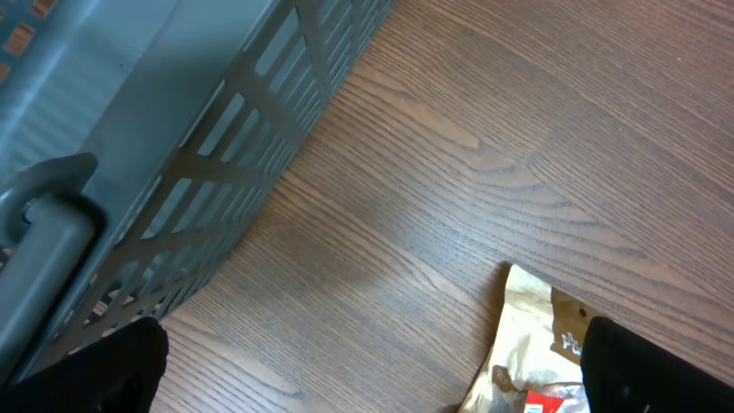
* **depth reading for point (564, 328):** 11.8in
* **direct distance point (151, 131)–point (289, 153):** 7.6in
* **depth difference (point (391, 152) farther than point (151, 131)):** 9.6in
* **distance from camera to point (685, 63):** 13.5in
* **depth to point (289, 153):** 11.5in
* **distance from point (258, 233) to point (648, 176):** 14.3in
* **Euclidean point (685, 63)–point (391, 152):** 11.3in
